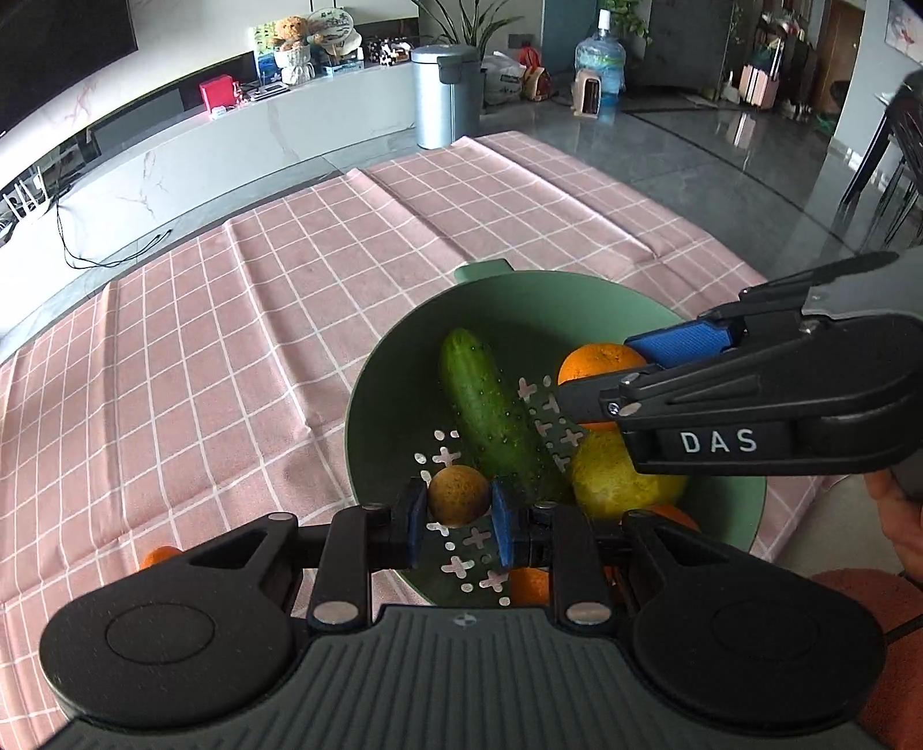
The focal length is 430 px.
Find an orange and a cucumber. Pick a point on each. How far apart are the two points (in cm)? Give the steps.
Orange: pixel (591, 360), depth ≈ 17.4 cm
Cucumber: pixel (495, 423), depth ≈ 20.7 cm
Gap across the image ≈ 4.7 cm
Depth gap = 20.7 − 17.4 = 3.3 cm
Straight-line distance = √(gap across the image² + depth gap²) = √(4.7² + 3.3²) = 5.7 cm
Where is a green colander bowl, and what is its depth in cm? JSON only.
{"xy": [533, 318], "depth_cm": 25.4}
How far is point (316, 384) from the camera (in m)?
0.289
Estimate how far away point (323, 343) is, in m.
0.314
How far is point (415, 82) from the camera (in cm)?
125.6
